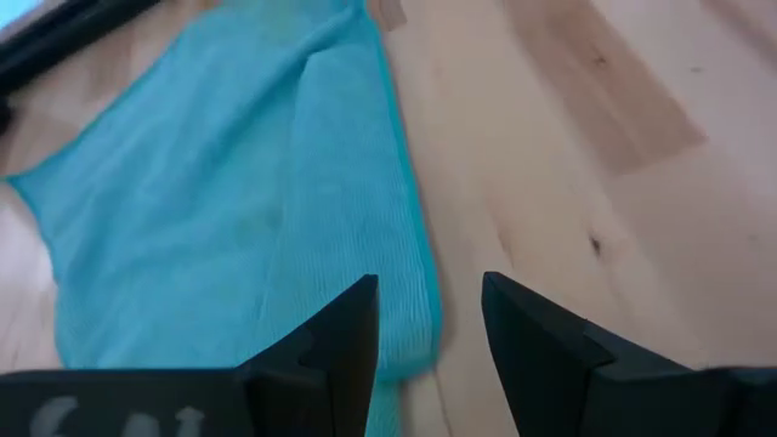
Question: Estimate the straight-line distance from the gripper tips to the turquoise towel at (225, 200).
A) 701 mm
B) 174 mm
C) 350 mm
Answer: B) 174 mm

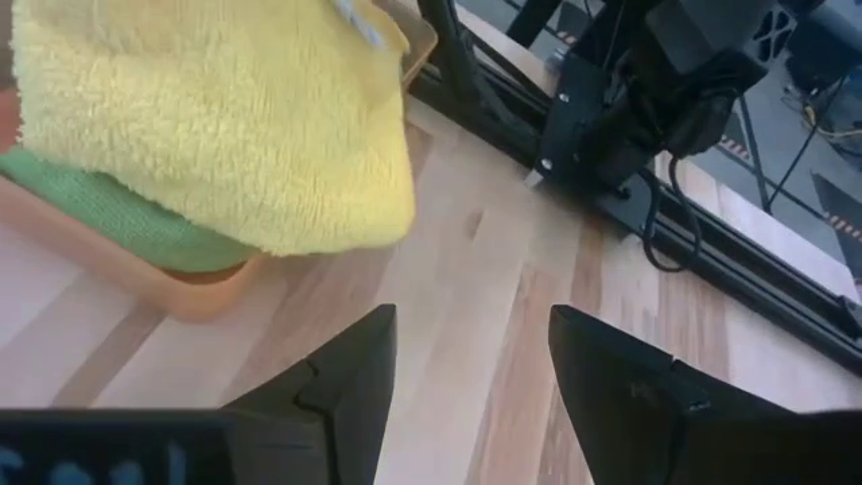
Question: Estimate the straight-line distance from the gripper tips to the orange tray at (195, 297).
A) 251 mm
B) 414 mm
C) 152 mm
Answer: C) 152 mm

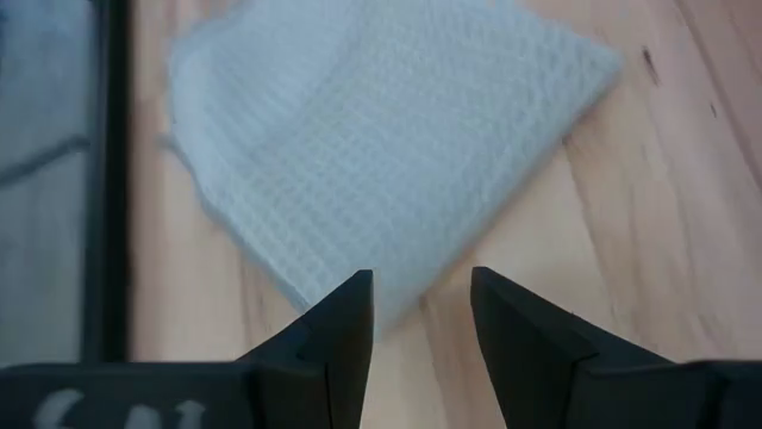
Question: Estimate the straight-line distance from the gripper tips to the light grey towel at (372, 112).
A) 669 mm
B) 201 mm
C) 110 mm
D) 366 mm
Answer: C) 110 mm

